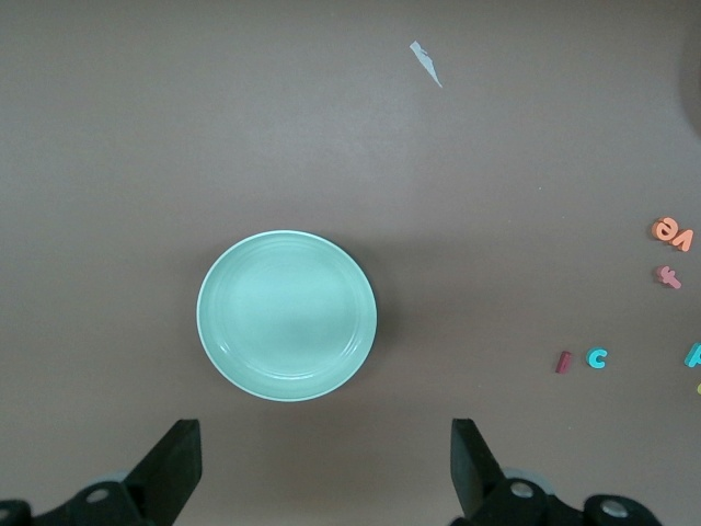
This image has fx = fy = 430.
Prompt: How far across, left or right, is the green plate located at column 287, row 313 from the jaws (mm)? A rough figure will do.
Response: For the green plate located at column 287, row 313: 67 mm left.

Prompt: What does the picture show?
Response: A robot gripper's view of a plain grey-brown surface with a mint-green plate, some small colourful letter-shaped pieces on the right and a pale scrap near the top.

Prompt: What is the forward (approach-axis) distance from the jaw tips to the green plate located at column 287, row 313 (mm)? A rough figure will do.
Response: 324 mm from the fingertips.

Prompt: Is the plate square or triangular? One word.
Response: Round

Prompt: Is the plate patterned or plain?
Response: The plate is plain, with a shiny surface and no printed pattern.

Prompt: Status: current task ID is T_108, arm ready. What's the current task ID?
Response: It's T_108.

